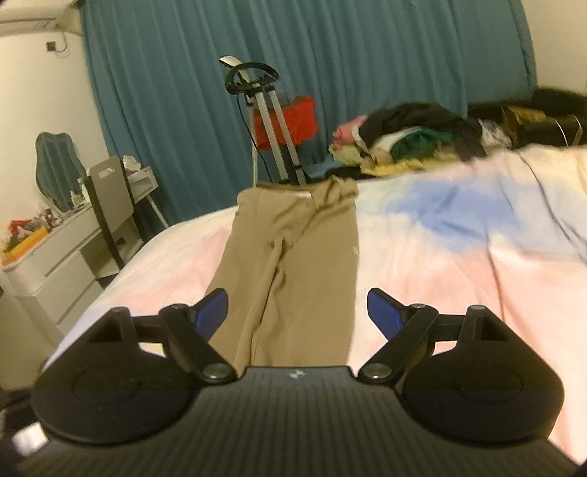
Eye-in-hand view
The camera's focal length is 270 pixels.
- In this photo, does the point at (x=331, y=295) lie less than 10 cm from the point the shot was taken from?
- no
